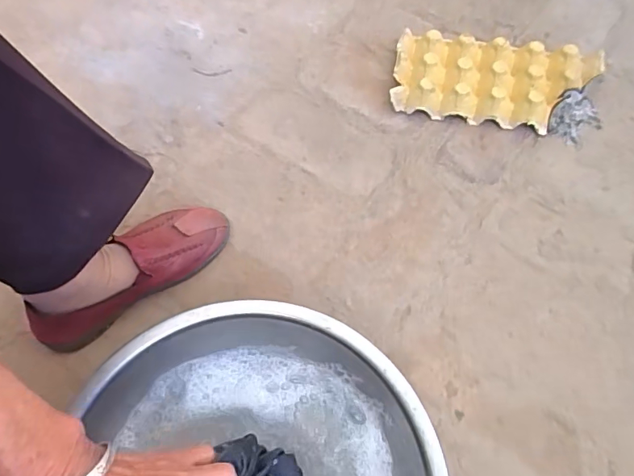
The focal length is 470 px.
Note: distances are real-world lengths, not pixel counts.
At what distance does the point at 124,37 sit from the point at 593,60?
0.722m

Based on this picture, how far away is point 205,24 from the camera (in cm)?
79.2

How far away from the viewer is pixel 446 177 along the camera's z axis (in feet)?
2.140

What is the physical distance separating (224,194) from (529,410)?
1.490 ft

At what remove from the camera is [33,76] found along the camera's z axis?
36.4 cm

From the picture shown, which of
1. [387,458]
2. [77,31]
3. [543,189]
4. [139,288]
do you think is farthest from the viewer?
[77,31]

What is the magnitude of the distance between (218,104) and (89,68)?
0.228 meters

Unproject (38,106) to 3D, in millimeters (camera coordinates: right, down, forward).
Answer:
(-215, -101, 366)

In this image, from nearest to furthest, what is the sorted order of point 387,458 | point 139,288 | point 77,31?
1. point 387,458
2. point 139,288
3. point 77,31

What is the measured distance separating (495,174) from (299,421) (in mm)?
413

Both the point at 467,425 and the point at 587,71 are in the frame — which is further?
the point at 587,71

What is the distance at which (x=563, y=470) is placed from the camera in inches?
19.23

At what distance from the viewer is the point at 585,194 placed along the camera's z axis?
0.628 metres

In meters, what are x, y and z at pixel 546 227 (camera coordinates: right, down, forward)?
(0.294, -0.014, 0.609)

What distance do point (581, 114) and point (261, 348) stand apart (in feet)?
1.800

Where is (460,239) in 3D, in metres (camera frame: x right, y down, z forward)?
(0.183, 0.002, 0.606)

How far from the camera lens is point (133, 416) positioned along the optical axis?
490mm

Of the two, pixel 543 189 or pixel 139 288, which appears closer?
pixel 139 288

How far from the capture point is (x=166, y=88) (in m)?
0.735

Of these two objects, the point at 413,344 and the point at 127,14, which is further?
the point at 127,14

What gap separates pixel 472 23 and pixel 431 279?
0.460m

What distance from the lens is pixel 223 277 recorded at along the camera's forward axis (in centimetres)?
59.7

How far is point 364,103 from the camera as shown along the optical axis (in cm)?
71.3
